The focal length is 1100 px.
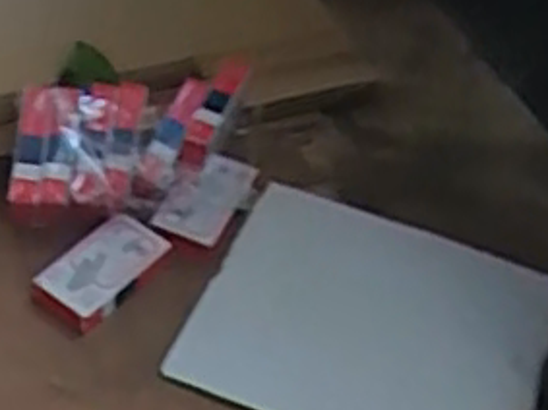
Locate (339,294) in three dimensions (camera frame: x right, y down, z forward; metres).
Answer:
(0.035, 0.048, 0.596)

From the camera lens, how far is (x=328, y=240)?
0.624 metres

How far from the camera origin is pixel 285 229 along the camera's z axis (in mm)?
624

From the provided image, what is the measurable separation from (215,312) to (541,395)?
0.558ft

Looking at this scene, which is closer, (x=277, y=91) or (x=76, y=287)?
(x=76, y=287)

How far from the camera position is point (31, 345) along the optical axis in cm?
54.2

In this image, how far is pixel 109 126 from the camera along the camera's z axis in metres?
0.591

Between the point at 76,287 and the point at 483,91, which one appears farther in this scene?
the point at 483,91

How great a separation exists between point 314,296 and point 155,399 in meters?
0.107

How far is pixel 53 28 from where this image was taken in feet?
2.886

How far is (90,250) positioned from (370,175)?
207mm

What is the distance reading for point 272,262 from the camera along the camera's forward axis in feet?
1.985

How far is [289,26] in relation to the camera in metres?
0.751

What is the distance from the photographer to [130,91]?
0.605 metres

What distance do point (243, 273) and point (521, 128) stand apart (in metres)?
0.233

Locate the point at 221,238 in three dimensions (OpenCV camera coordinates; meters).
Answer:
(-0.029, 0.019, 0.609)

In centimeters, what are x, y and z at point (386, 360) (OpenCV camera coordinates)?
(5.7, 7.9, 56.6)

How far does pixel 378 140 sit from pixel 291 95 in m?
0.064

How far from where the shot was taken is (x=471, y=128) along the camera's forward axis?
0.725 meters

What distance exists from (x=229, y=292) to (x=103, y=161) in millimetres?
98
